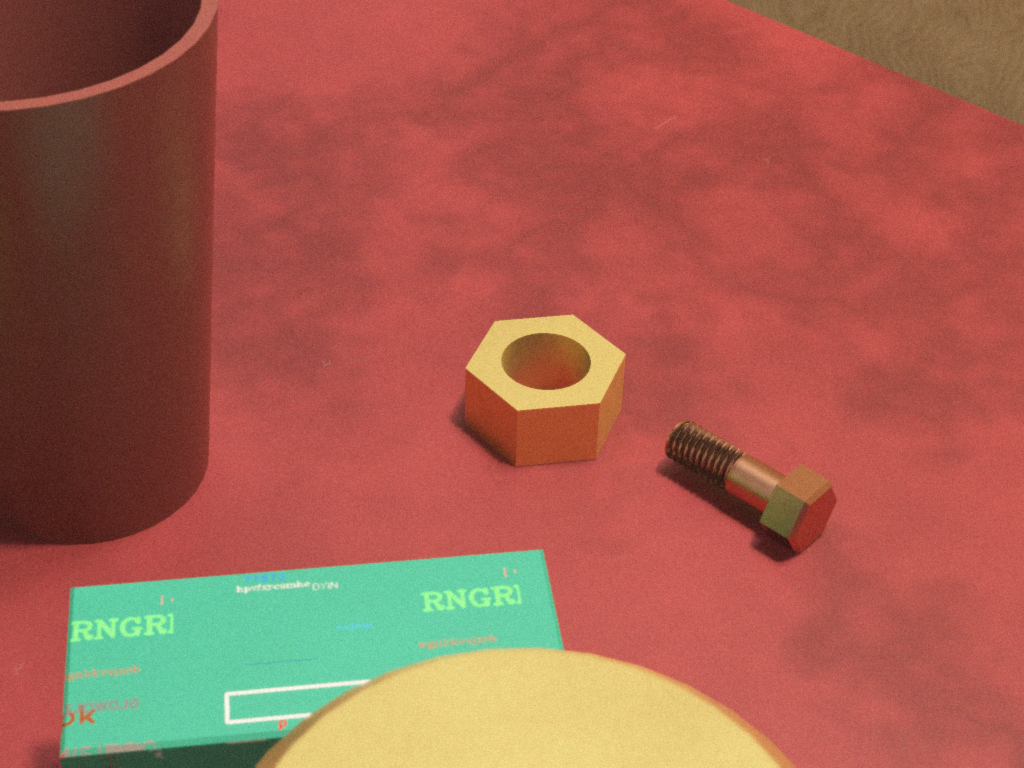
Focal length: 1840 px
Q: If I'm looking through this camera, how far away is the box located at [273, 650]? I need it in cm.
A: approx. 31.0 centimeters
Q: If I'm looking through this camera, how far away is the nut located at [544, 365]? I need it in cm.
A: approx. 43.1 centimeters
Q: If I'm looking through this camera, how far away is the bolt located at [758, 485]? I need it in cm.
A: approx. 39.5 centimeters
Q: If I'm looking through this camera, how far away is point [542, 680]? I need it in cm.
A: approx. 22.3 centimeters
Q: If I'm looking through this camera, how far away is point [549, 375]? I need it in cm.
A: approx. 43.2 centimeters
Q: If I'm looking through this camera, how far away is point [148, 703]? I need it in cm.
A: approx. 30.1 centimeters
